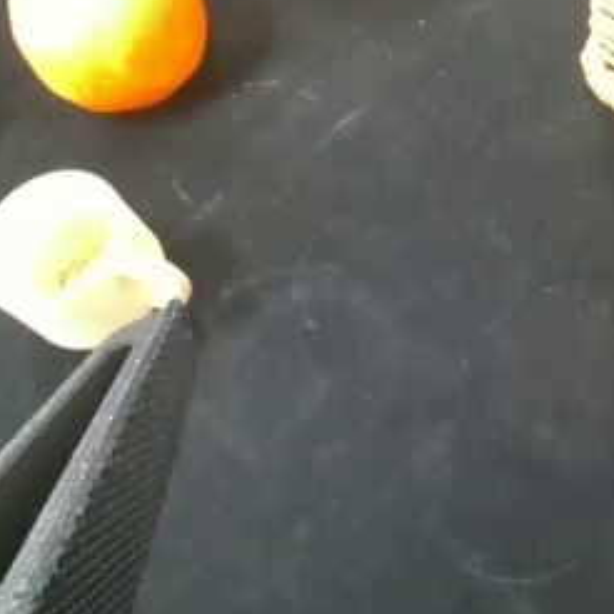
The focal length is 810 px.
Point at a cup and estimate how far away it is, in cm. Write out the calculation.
Location: (73, 258)
Edges: (18, 321), (135, 212)
Span in pixels = sqrt((135 - 18)**2 + (321 - 212)**2) = 160 px
Real span ~ 5.4 cm
Depth = focal length * real span / span in pixels = 810 * 5.4 / 160 = 27.3 cm
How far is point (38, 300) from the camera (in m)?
0.27
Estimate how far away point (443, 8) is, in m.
0.33
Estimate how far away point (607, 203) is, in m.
0.28
